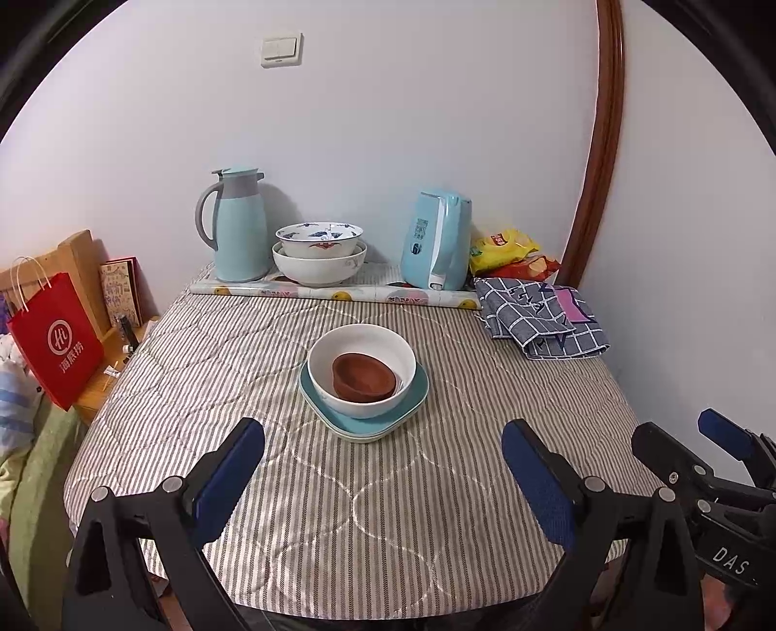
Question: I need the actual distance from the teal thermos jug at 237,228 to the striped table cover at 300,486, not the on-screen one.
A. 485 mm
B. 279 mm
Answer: A

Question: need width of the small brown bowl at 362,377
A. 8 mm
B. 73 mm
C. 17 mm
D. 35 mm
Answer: B

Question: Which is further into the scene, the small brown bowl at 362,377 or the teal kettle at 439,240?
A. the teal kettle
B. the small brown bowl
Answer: A

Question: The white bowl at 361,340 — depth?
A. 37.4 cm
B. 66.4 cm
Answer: A

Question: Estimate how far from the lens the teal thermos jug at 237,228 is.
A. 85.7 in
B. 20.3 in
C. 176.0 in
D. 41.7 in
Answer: B

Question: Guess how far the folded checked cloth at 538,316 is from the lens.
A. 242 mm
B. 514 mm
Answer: B

